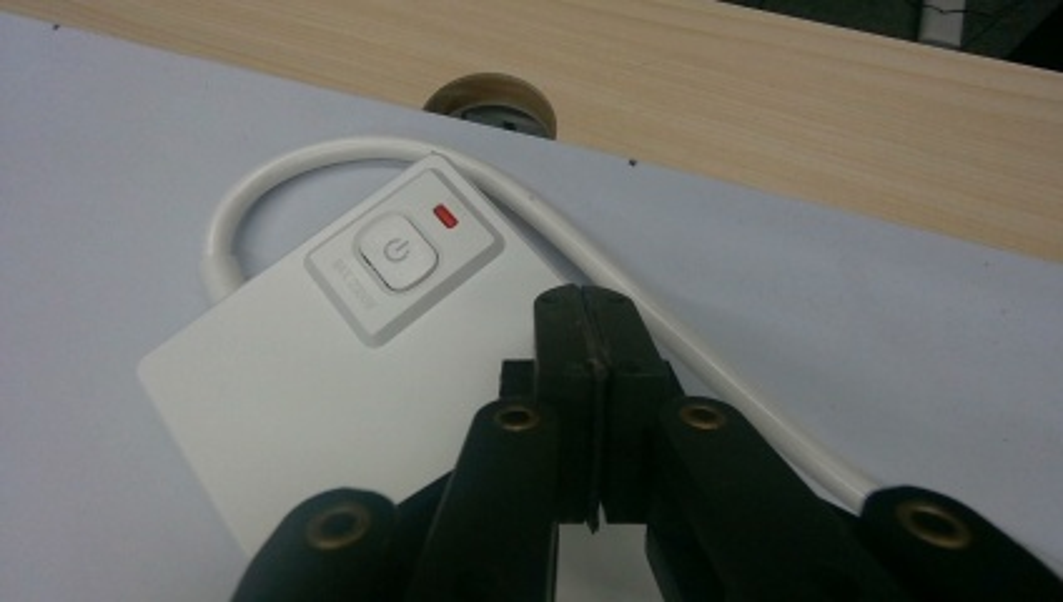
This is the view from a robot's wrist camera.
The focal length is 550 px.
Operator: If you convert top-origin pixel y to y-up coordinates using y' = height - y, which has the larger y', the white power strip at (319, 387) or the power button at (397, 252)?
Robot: The power button.
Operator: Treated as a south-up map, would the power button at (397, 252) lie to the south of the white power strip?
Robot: Yes.
